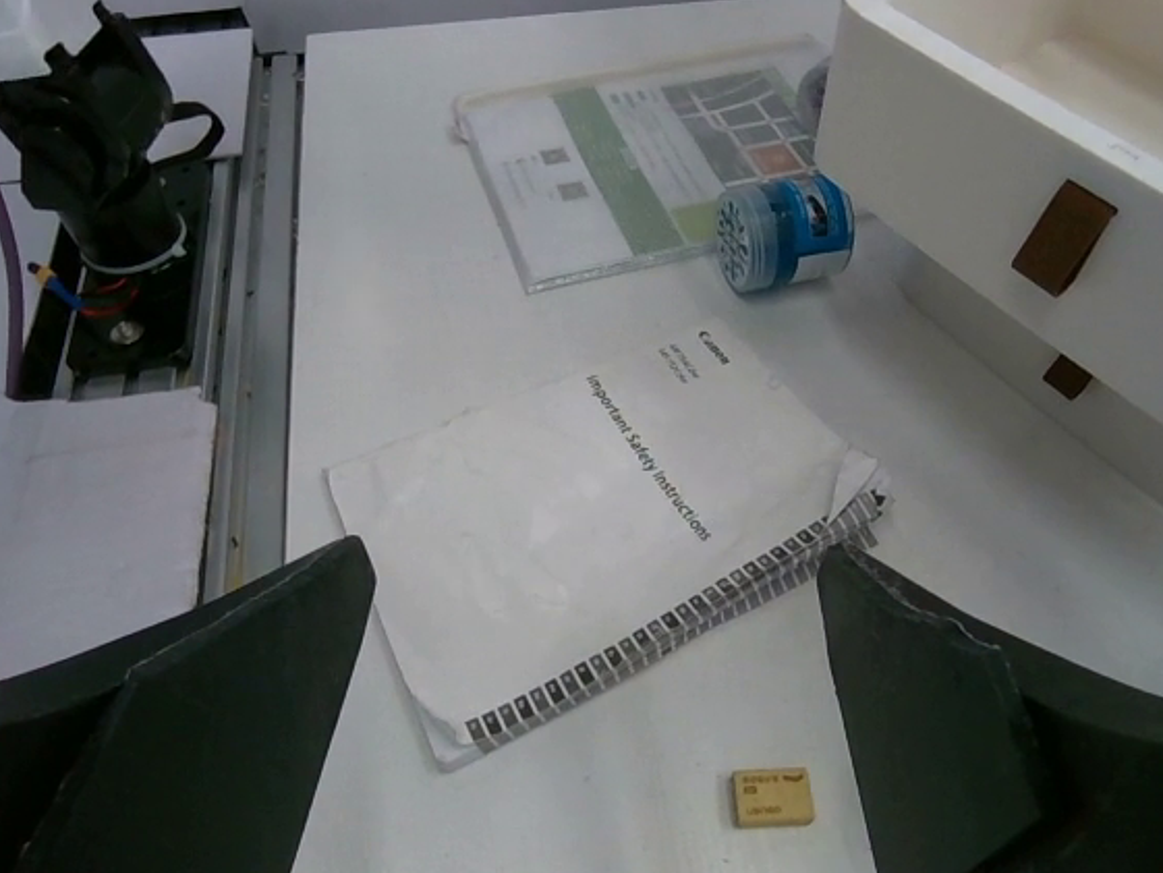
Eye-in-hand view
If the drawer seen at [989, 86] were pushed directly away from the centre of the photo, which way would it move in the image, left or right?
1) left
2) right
2
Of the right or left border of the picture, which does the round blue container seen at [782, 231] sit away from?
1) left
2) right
1
